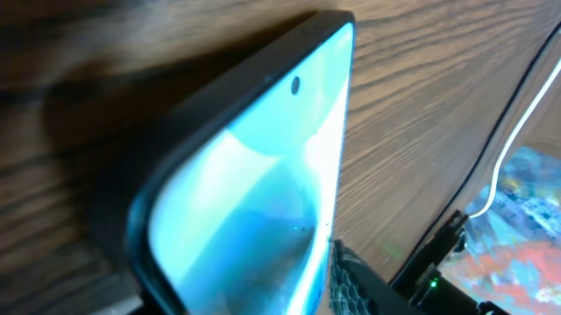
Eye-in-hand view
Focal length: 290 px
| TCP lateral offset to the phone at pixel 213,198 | Left: 0.012 meters |
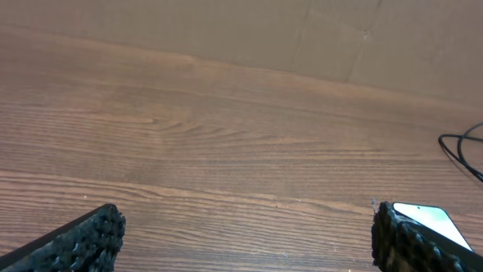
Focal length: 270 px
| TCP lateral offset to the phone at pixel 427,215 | Right: 0.220 meters |
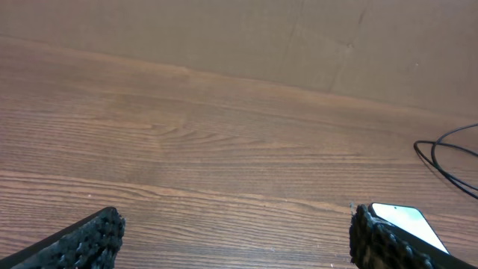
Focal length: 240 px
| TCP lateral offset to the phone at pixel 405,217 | Right: 0.224 meters |
